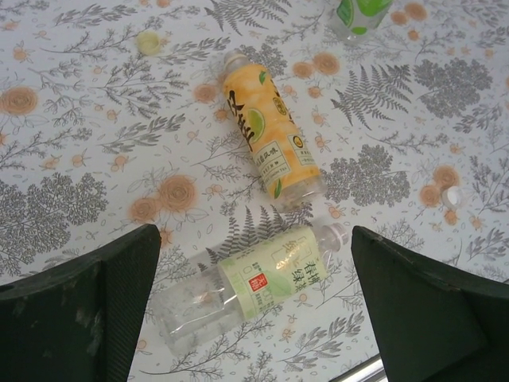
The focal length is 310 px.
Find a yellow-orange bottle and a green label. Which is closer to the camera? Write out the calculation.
Yellow-orange bottle: pixel (289, 170), depth ≈ 33.1 cm
Green label: pixel (276, 268), depth ≈ 30.1 cm
Depths: 30.1 < 33.1
Answer: green label
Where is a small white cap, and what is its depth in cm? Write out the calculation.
Position in the image: (453, 196)
Edges: (443, 203), (463, 193)
Size in pixels = √((463 − 443)² + (203 − 193)²) = 22 px
Real size ≈ 3.2 cm
Depth = focal length × real size ÷ size in pixels = 310 × 3.2 ÷ 22 = 45.1 cm
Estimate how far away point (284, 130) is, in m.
0.343
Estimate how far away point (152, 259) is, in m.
0.142
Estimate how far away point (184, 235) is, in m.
0.353
